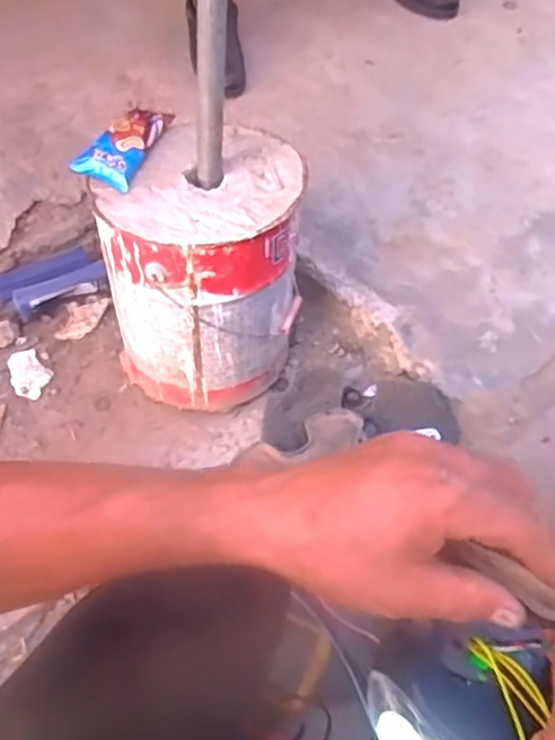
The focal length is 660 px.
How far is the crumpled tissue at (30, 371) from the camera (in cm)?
116.7
